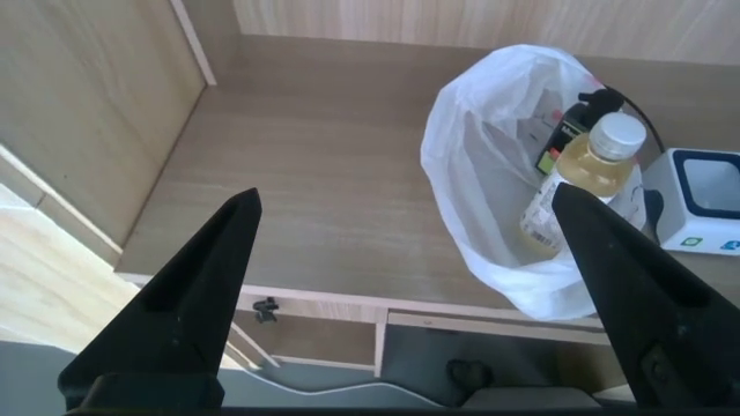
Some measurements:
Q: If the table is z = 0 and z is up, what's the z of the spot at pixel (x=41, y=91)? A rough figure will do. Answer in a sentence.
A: Measured up from the table, the spot at pixel (x=41, y=91) is at 18 cm.
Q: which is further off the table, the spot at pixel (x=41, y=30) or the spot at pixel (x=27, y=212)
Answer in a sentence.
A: Of the spot at pixel (x=41, y=30) and the spot at pixel (x=27, y=212), the spot at pixel (x=41, y=30) is higher.
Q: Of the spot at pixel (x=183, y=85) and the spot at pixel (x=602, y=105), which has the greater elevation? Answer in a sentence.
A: The one that's higher is the spot at pixel (x=602, y=105).
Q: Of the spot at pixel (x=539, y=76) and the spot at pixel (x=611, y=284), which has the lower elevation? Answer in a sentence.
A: Of the spot at pixel (x=539, y=76) and the spot at pixel (x=611, y=284), the spot at pixel (x=539, y=76) is lower.
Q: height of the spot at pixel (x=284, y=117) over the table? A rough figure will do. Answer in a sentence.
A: Relative to the table, the height of the spot at pixel (x=284, y=117) is 0 cm.
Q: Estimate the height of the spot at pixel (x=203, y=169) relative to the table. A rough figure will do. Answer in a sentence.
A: Measured up from the table, the spot at pixel (x=203, y=169) is at 0 cm.
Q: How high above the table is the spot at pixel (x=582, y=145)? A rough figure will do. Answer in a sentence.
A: Relative to the table, the height of the spot at pixel (x=582, y=145) is 14 cm.
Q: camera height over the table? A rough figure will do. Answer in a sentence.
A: The lens's height over the table is 40 cm.
